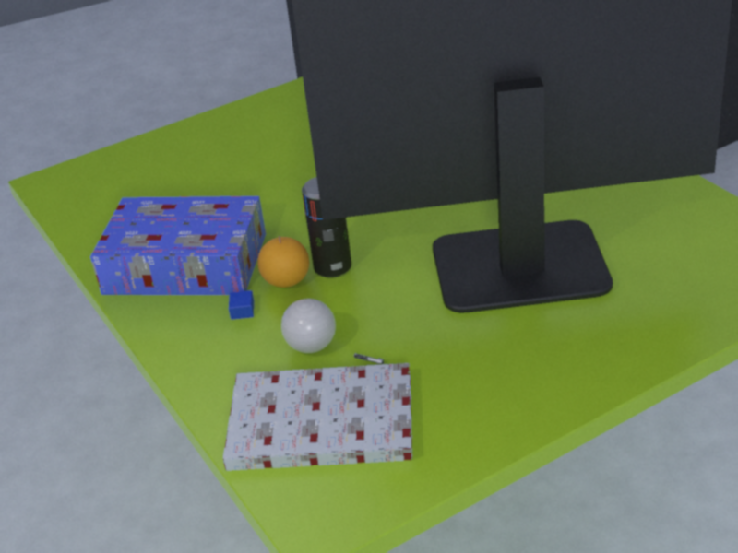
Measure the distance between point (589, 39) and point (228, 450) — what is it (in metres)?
0.630

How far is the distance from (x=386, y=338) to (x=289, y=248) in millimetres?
186

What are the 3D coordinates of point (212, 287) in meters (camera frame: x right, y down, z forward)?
(-0.209, 0.014, 1.541)

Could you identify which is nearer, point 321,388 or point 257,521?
point 257,521

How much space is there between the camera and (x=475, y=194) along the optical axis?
4.785 feet

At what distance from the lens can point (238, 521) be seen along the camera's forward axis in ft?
6.704

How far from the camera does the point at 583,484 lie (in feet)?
6.686

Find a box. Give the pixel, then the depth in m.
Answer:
[180, 246], 1.533 m

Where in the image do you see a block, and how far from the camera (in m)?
(241, 305), 1.491 m

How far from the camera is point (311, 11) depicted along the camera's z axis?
1.298 metres

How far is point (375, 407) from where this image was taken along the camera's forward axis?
1315mm

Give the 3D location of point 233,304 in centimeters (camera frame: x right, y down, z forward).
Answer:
(-17.5, 3.6, 149.4)

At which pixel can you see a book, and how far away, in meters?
(320, 417), 1.310 meters

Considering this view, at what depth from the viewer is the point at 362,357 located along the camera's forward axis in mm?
1407

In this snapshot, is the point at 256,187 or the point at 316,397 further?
the point at 256,187

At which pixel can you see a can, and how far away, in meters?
[326,236], 1.510 meters

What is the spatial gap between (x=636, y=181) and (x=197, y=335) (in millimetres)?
595

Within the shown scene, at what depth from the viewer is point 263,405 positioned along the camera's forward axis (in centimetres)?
133.6

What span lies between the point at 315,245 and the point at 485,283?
23.1 centimetres

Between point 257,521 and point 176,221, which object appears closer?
point 257,521

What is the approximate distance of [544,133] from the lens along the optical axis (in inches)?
55.64
